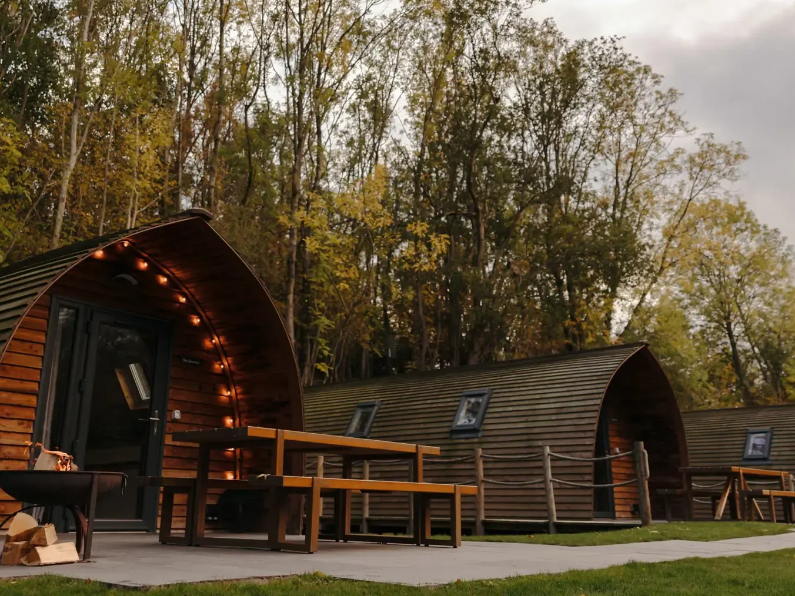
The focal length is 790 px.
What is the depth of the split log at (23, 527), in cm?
480.9
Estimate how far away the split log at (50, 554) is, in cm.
467.2
